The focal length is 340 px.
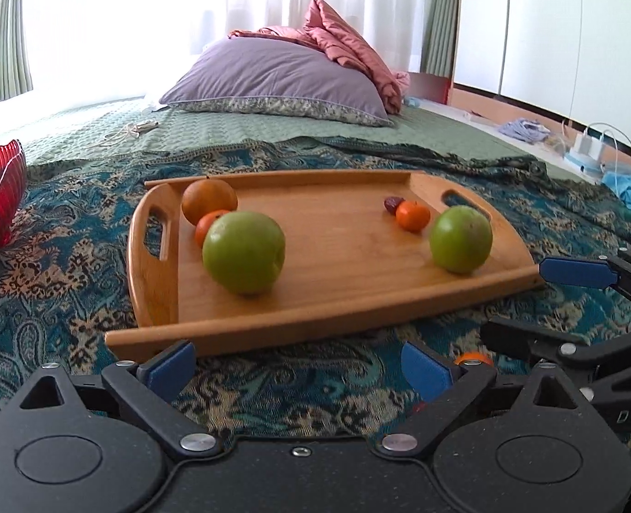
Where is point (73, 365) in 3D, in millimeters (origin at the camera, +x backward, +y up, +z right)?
(-170, -69, -153)

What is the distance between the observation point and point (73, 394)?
0.066 m

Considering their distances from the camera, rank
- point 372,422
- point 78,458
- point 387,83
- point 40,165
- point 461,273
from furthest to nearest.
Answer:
point 387,83
point 40,165
point 461,273
point 372,422
point 78,458

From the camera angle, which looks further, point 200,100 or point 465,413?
point 200,100

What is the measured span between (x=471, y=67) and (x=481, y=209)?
1.492m

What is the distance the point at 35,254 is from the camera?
262mm

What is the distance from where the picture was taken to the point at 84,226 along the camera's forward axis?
0.988ft

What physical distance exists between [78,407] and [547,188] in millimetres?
703

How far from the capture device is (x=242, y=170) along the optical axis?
1.527ft

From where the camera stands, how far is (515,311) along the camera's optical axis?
0.850 ft

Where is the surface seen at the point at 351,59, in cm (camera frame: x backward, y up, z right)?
(-94.3, 61.3, 11.6)

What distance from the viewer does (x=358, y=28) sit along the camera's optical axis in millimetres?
1492

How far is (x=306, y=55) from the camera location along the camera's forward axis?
0.928m

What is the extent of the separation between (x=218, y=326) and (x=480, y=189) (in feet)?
1.580

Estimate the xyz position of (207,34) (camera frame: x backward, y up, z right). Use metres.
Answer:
(-1.296, 1.037, -0.489)

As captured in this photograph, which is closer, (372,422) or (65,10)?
(372,422)

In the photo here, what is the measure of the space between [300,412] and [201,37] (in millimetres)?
1656

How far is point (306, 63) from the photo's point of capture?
907mm

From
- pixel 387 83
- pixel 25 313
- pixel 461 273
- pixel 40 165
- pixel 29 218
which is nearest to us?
pixel 25 313

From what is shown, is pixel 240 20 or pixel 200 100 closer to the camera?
pixel 200 100

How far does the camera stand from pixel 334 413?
0.571 ft

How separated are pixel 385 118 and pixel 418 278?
0.744 metres
